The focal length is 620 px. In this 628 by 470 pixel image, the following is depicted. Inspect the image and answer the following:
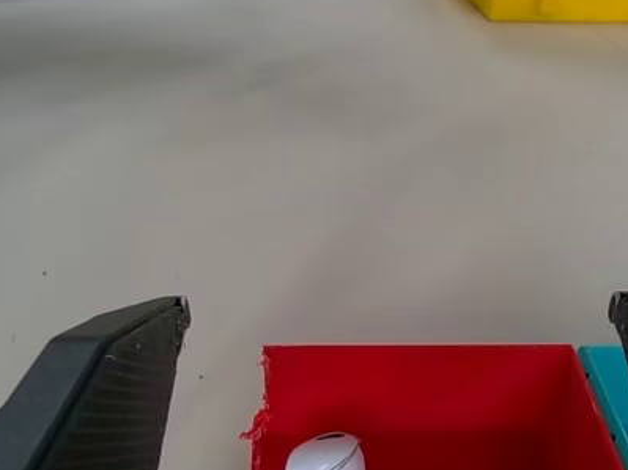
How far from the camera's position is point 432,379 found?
15.3 centimetres

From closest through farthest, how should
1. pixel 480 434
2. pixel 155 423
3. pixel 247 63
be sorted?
pixel 155 423 → pixel 480 434 → pixel 247 63

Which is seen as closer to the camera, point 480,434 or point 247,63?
point 480,434

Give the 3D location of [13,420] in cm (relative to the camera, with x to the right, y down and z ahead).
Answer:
(-3.0, 1.9, 6.5)

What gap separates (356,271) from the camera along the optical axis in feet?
0.704

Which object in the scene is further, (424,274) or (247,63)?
(247,63)

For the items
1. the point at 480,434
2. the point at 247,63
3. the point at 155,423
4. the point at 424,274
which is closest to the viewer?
the point at 155,423

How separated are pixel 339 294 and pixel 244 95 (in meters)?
0.144

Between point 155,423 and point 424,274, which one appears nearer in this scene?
point 155,423

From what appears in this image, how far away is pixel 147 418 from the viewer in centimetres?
8.4

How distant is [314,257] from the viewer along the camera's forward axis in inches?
8.66

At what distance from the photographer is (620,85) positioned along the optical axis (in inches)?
13.68

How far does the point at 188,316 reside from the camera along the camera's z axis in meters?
0.110

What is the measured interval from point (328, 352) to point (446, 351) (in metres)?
0.029

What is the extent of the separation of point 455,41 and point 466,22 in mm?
35

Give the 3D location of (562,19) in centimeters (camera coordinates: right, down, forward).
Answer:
(16.8, -14.6, 41.6)

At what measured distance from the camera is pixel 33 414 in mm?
65

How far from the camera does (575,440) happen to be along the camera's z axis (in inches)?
5.63

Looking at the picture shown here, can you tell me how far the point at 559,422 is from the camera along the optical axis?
0.495 ft

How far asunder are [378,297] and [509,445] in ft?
0.215

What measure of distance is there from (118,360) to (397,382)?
9.1 cm

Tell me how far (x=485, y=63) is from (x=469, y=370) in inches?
10.02

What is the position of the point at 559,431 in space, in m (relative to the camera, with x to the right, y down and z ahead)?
(0.063, 0.050, 0.151)
